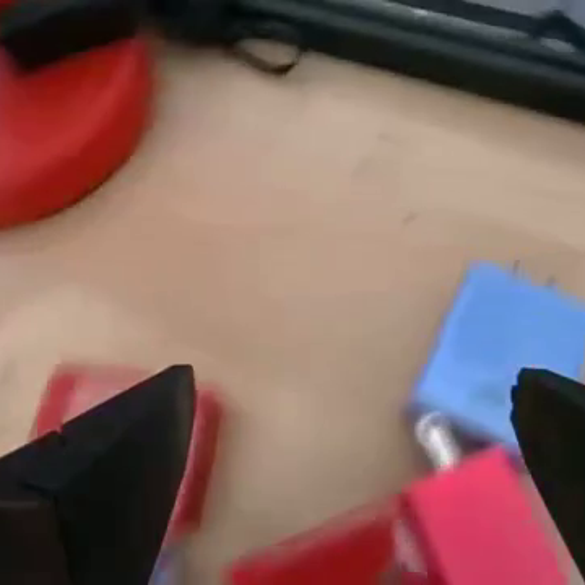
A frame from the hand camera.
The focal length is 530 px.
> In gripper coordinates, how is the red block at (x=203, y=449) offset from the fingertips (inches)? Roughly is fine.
Move the gripper 2 in left, 2 in down and 2 in forward.
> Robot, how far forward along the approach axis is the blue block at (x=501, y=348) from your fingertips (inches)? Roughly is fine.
That'd be 2 in.
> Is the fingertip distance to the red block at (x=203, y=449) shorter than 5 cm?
No
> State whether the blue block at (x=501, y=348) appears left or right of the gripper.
From what I can see, right.
